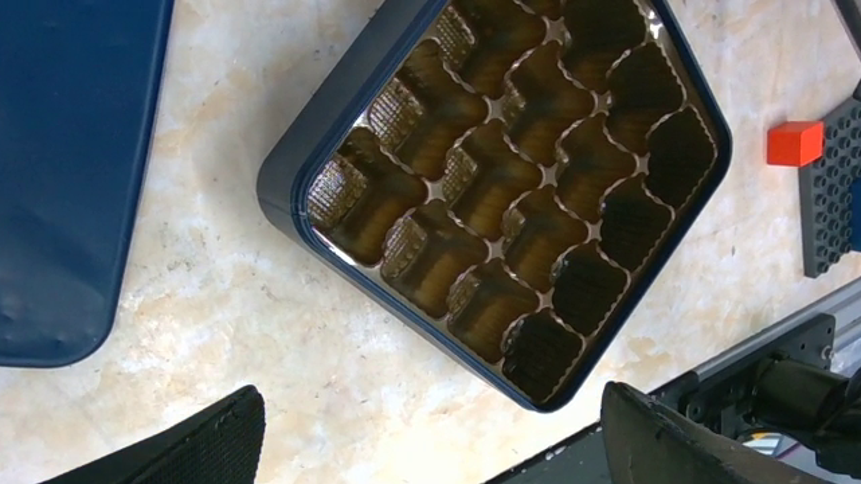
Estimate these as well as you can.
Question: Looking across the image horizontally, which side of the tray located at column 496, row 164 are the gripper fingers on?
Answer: Left

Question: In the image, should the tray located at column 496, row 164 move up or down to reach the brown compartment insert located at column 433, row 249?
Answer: Down

